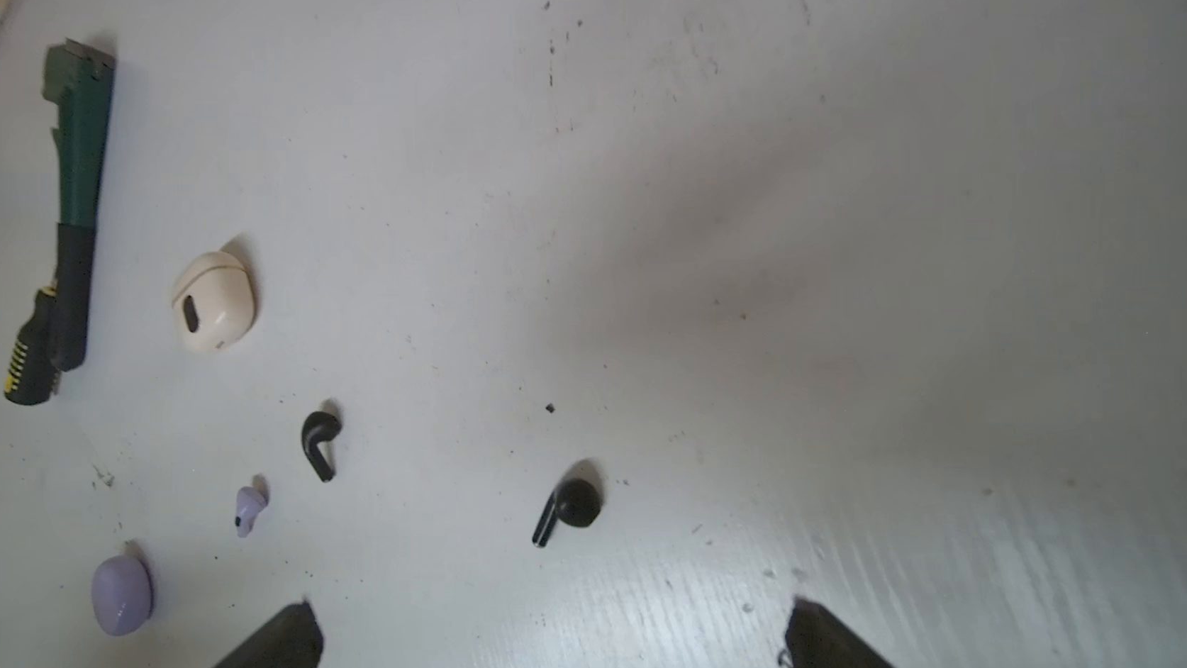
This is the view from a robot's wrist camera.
Prompt: Moving the lavender case seen at column 123, row 593 horizontally to reach the black earbud: right or left?
Response: right

Prompt: From the camera's point of view, does the lavender case seen at column 123, row 593 need to move closer or farther to get to the black earbud?
Response: closer

Prompt: Would the lavender case seen at column 123, row 593 be too wide to fit between fingers spread 9.5 cm apart? Return a boolean.
Response: false

